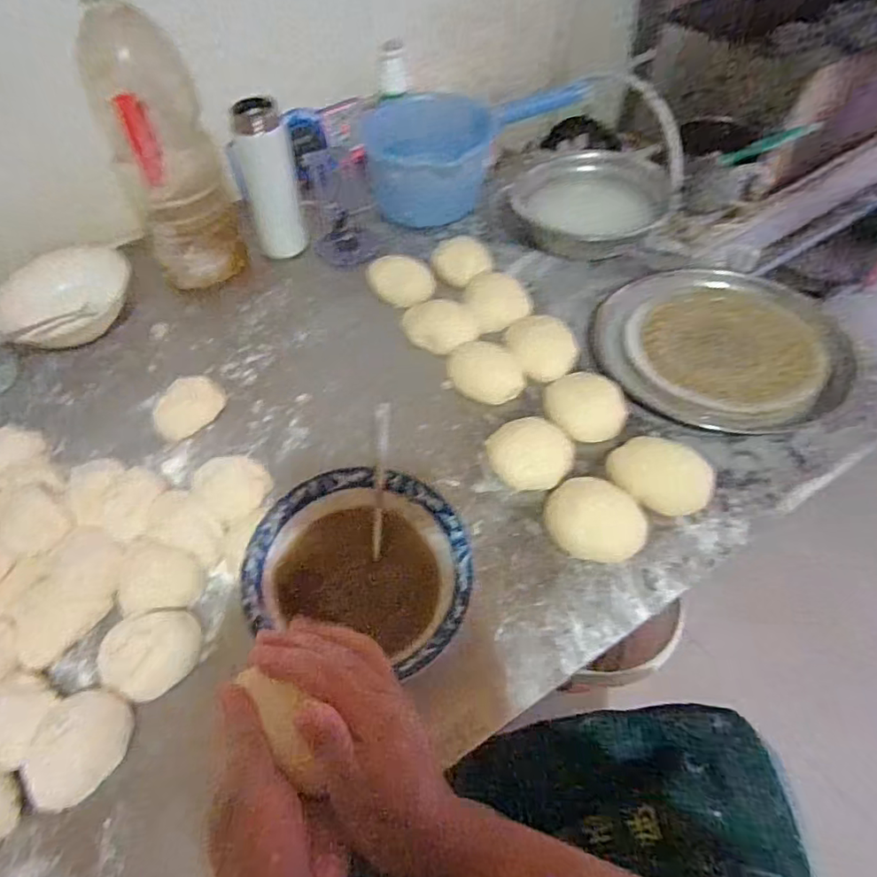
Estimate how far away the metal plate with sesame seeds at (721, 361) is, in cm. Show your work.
Opposite edges: (590, 322), (853, 381)
Actual size ~ 27.8 cm
Size in pixels = sqrt((853 - 590)**2 + (381 - 322)**2) = 270 px
Focal length ~ 540 px
Depth = focal length * actual size / size in pixels = 540 * 27.8 / 270 = 55.6 cm
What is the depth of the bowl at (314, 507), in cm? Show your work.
Opposite edges: (239, 572), (474, 572)
Actual size ~ 18.8 cm
Size in pixels = 474 - 239 = 235 px
Depth = focal length * actual size / size in pixels = 540 * 18.8 / 235 = 43.2 cm
